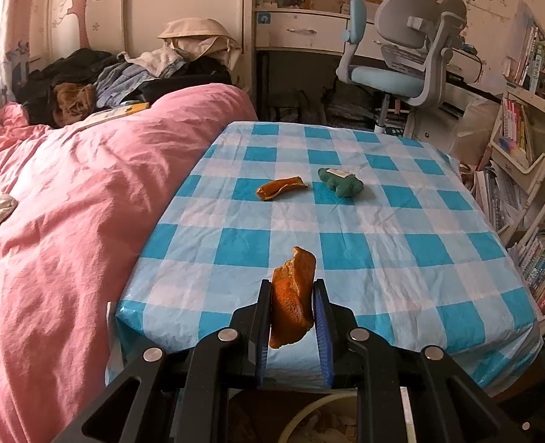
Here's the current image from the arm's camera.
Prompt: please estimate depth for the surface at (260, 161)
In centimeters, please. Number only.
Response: 40.2

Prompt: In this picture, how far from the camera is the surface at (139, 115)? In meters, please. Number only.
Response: 0.483

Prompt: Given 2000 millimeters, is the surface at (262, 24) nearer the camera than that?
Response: Yep.

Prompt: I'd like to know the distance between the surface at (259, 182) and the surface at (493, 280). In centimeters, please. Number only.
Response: 35.2

